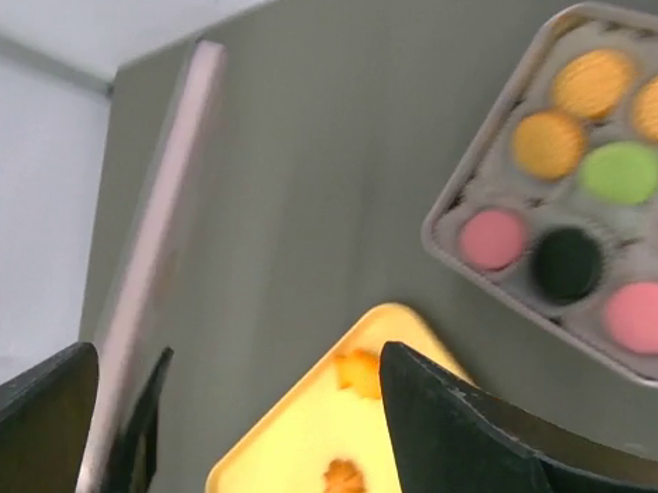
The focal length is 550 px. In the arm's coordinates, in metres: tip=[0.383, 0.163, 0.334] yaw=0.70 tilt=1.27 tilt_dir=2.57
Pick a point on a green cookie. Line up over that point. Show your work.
Green cookie: at (622, 172)
Where the gripper would land: (562, 403)
Error right in the image ≈ 0.064 m
Error up in the image ≈ 0.135 m
Image right, in the arm's axes = (cos(yaw), sin(yaw)) = (cos(0.70), sin(0.70)) = (0.765, 0.644)
Image up, in the arm's axes = (-sin(yaw), cos(yaw)) = (-0.644, 0.765)
Move = error right × image right + error up × image up = 0.064 × (0.765, 0.644) + 0.135 × (-0.644, 0.765) = (-0.038, 0.144) m
Target = tip + move = (0.383, 0.163) + (-0.038, 0.144) = (0.345, 0.307) m
Length of the move = √((-0.038)² + 0.144²) = 0.149 m
Lined up to begin with (within 0.02 m)? 0.149 ≥ 0.02, so no
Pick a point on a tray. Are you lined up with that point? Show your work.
Tray: at (269, 476)
Where the gripper would land: (562, 403)
Error right in the image ≈ -0.272 m
Error up in the image ≈ -0.059 m
Image right, in the arm's axes = (cos(yaw), sin(yaw)) = (cos(0.70), sin(0.70)) = (0.765, 0.644)
Image up, in the arm's axes = (-sin(yaw), cos(yaw)) = (-0.644, 0.765)
Move = error right × image right + error up × image up = -0.272 × (0.765, 0.644) + (-0.059) × (-0.644, 0.765) = (-0.170, -0.220) m
Target = tip + move = (0.383, 0.163) + (-0.170, -0.220) = (0.213, -0.057) m
Length of the move = √((-0.170)² + (-0.220)²) = 0.278 m
Lined up (within 0.02 m)? 0.278 ≥ 0.02, so no
